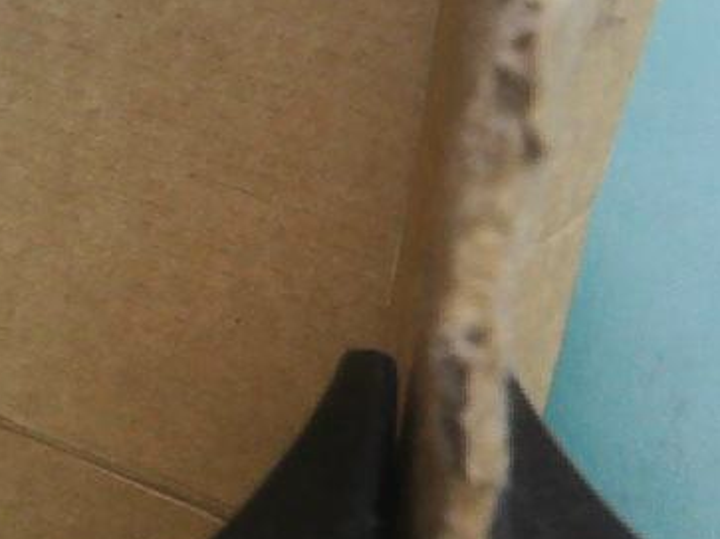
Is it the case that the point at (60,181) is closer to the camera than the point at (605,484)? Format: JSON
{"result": true}

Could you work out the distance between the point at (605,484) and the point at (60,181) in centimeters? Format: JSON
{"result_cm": 22.8}

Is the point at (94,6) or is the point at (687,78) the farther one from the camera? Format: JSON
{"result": "point at (687,78)"}

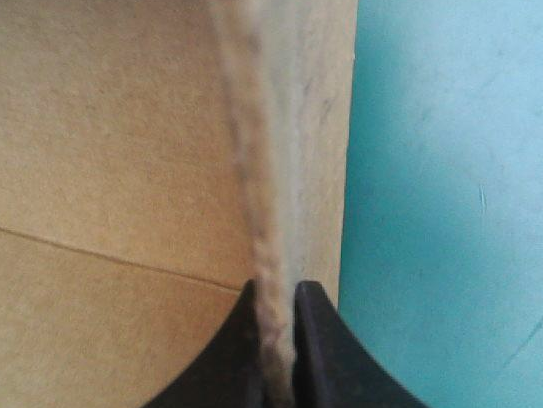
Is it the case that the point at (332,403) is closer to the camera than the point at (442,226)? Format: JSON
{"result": true}

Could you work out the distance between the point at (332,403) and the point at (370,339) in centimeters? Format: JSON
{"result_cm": 15.4}

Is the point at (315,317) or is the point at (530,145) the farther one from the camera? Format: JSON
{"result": "point at (530,145)"}

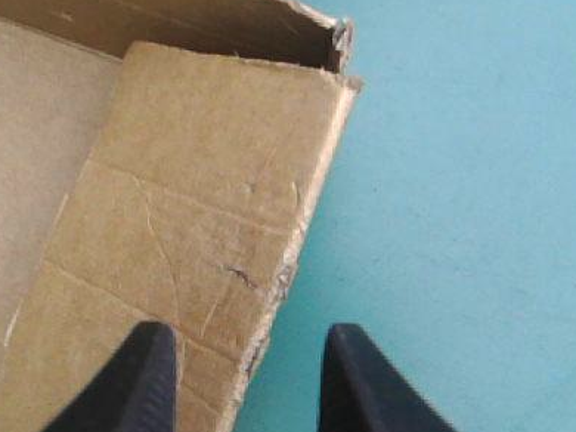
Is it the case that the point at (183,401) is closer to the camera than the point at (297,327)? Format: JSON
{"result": true}

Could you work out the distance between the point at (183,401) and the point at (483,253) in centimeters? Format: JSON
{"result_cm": 16.1}

